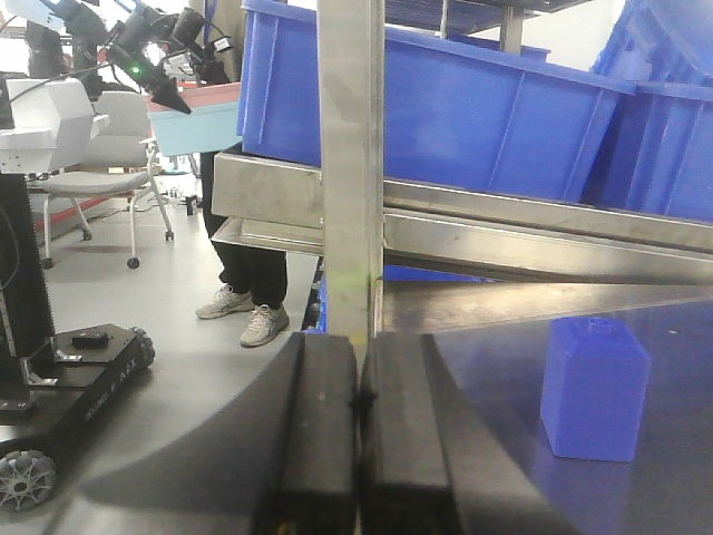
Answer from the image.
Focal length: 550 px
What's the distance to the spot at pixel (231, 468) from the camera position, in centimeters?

6.8 centimeters

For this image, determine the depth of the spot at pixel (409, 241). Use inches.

23.7 inches

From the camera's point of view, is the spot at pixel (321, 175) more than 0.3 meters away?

yes

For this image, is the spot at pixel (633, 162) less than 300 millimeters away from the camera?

no

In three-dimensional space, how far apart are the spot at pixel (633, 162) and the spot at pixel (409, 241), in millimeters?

293 millimeters

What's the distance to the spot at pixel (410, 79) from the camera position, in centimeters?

63.9 centimeters

